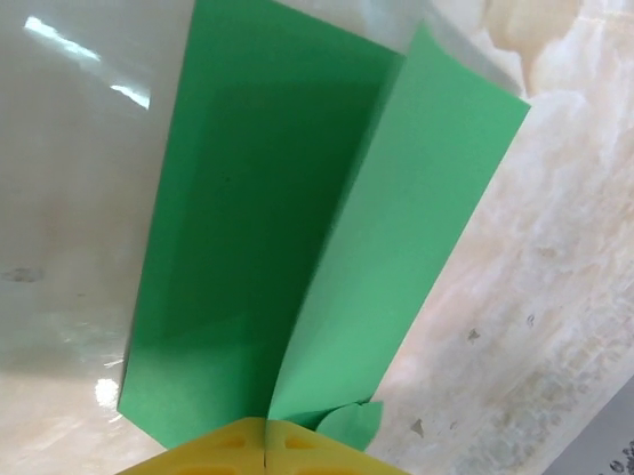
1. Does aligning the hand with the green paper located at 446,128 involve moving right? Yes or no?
yes
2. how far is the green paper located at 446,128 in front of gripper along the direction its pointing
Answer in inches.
1.7 in ahead.
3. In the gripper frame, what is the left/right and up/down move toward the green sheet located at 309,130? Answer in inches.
The sideways and vertical offset from the gripper's axis to the green sheet located at 309,130 is 0.3 in to the right and 2.3 in up.
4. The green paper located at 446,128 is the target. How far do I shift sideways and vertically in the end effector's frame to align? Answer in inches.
You'd move 1.7 in to the right and 2.2 in up.
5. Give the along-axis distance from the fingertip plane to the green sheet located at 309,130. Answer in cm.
Looks like 2.0 cm.
